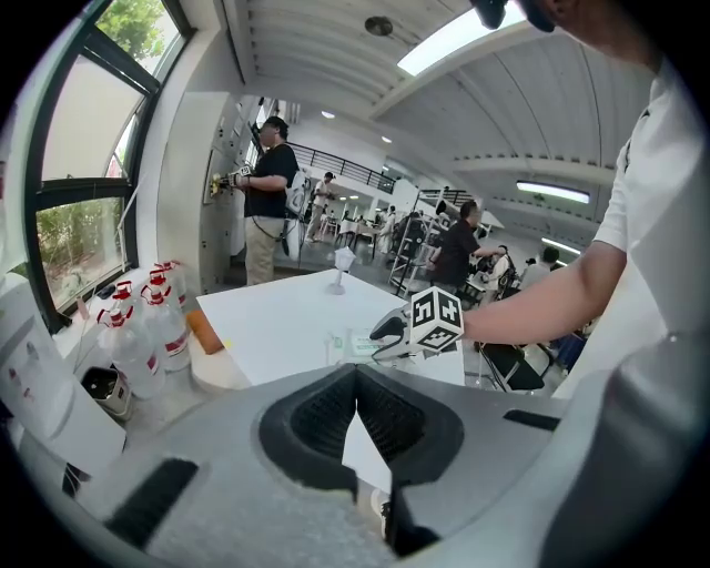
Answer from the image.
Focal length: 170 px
Give me the depth of point (475, 174).
2.704 meters
Which is the far one, the pack at (351, 346) or point (314, 374)?
The pack at (351, 346)
What's the camera depth reading for point (448, 170)?
2.964 meters
depth of point (254, 245)
1.150 meters
Tell me the distance between the camera and point (237, 184).
0.929 meters
